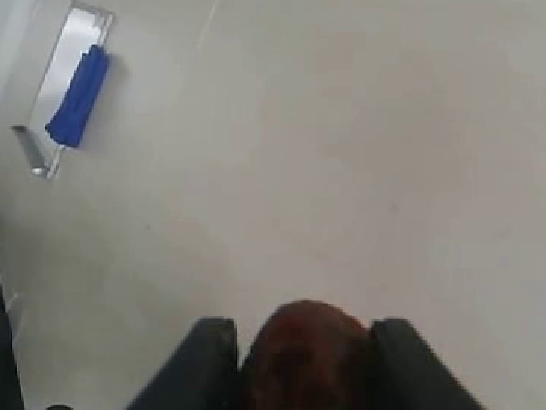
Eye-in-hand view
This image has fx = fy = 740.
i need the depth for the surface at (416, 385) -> Close to 9.4 cm.
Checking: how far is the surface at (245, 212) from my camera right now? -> 62.6 cm.
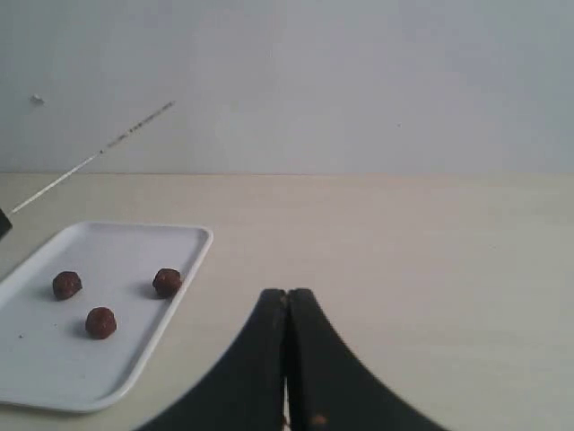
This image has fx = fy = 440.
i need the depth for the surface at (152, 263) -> Close to 48.7 cm.
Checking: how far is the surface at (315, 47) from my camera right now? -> 61.1 cm.
